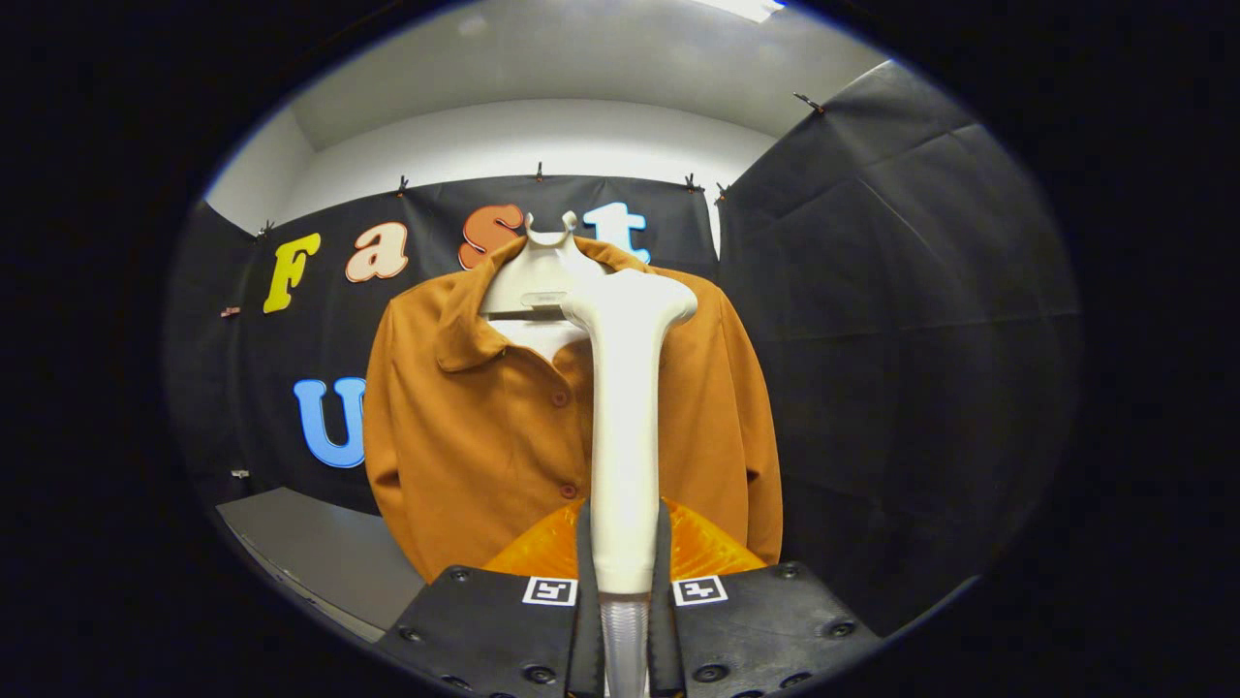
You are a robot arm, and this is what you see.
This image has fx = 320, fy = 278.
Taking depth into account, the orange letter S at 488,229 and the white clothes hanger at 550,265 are 69.6 centimetres apart.
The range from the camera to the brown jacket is 26.5 centimetres.
